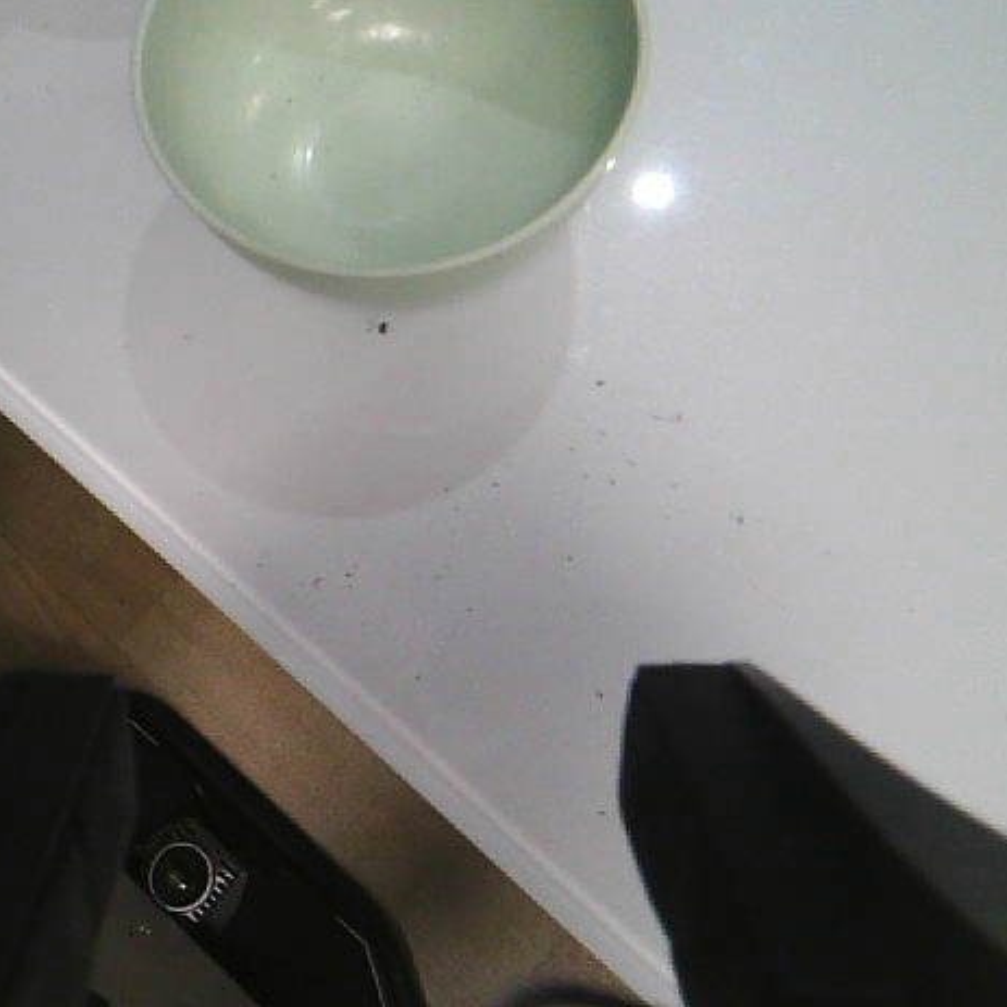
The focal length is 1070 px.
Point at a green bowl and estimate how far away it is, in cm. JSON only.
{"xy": [383, 120], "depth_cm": 33.4}
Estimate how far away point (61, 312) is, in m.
0.336
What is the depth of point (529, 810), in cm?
28.0
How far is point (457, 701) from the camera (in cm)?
29.0
